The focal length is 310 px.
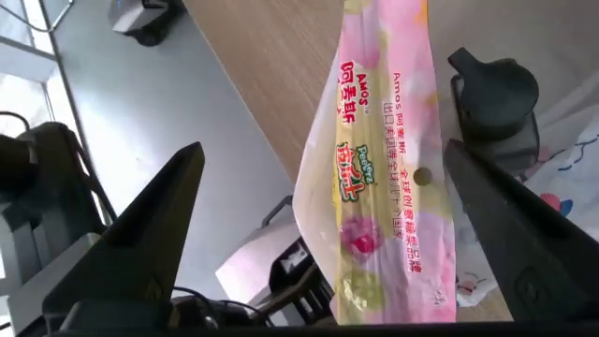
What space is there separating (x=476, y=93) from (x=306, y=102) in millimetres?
218

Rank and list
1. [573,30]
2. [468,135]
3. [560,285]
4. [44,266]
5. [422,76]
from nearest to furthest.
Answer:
1. [560,285]
2. [422,76]
3. [468,135]
4. [573,30]
5. [44,266]

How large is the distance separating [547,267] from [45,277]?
17.68 inches

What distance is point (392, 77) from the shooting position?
0.450 ft

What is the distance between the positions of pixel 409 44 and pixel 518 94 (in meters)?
0.060

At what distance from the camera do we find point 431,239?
0.437ft

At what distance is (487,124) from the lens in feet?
0.490

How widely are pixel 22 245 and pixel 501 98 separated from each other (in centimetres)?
49.8

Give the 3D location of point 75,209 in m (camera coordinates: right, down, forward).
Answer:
(-0.265, 0.050, 0.364)

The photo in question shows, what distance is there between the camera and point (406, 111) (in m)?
0.134

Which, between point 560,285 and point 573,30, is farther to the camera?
point 573,30

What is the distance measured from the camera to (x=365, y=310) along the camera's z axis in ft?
0.481

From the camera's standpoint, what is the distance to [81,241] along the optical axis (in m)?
0.344

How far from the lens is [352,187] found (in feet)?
0.488

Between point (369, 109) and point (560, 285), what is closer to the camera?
point (560, 285)

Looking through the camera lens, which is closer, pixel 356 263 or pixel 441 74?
pixel 356 263

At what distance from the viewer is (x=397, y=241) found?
139mm

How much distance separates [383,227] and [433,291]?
0.112 ft

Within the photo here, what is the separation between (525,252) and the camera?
0.078m

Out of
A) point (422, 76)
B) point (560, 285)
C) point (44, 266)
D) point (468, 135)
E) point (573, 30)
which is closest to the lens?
point (560, 285)

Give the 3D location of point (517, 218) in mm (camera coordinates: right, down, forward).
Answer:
(59, 14, 82)

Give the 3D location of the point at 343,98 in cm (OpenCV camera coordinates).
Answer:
(2.2, -3.4, 15.2)
